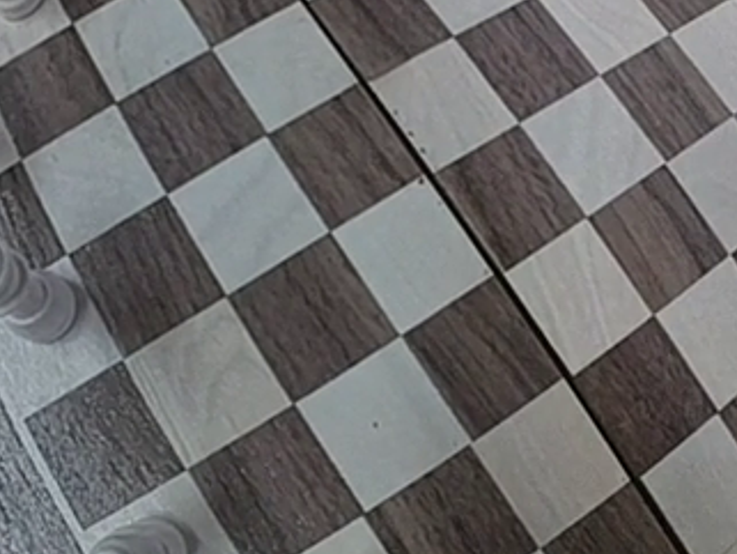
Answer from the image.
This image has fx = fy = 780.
Can you tell how far the spot at 666,79 is from the camera?

Approximately 20.9 cm.

Give the depth of the spot at 285,19 relative to the camera.

Looks like 20.5 cm.

Quick one: depth of the spot at 269,99?

That's 19.9 cm.

From this vantage point, how far off is the spot at 494,182?

Close to 19.7 cm.

Is the spot at 265,419 less than 30 cm away from where the picture was taken? (yes/no)

yes

In this image, is the spot at 95,125 over 9 cm away from the camera? (yes/no)

yes

is the camera less than 31 cm away from the spot at 113,63
(yes/no)

yes

